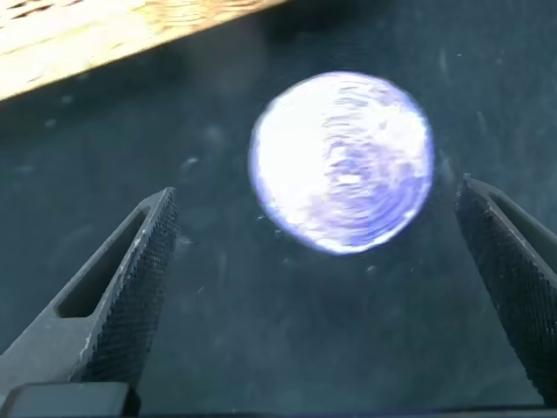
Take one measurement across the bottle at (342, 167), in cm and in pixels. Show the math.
Actual size ≈ 6.2 cm
Edges: (342, 72), (342, 253)
Apparent size = 253 − 72 = 181 px
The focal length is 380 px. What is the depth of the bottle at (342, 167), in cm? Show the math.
Depth = focal length × actual size / apparent size = 380 × 6.2 / 181 = 13.0 cm
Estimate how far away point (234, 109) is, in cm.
22.9
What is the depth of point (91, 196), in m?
0.225
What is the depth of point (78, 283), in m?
0.081
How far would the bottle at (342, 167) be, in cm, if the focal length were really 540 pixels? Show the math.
Depth = focal length × actual size / apparent size = 540 × 6.2 / 181 = 18.5 cm
